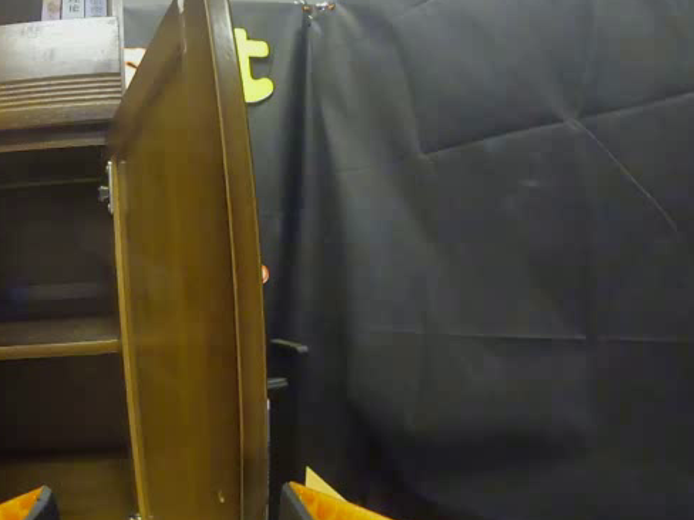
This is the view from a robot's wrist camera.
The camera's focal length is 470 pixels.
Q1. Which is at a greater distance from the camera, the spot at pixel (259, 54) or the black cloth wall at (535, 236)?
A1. The spot at pixel (259, 54)

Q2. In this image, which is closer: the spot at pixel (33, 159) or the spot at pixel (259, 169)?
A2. The spot at pixel (33, 159)

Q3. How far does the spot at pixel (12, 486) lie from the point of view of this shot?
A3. 44.3 centimetres

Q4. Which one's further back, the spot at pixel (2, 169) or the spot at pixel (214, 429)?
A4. The spot at pixel (2, 169)

